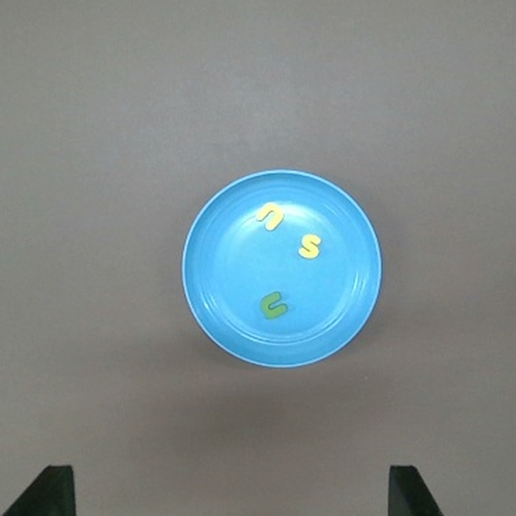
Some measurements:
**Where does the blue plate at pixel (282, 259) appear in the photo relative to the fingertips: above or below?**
In the photo, the blue plate at pixel (282, 259) is above the fingertips.

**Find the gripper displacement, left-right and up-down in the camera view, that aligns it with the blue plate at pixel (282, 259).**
Just 2.6 cm to the right and 4.5 cm up.

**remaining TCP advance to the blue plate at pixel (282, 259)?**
The blue plate at pixel (282, 259): 38.8 cm.

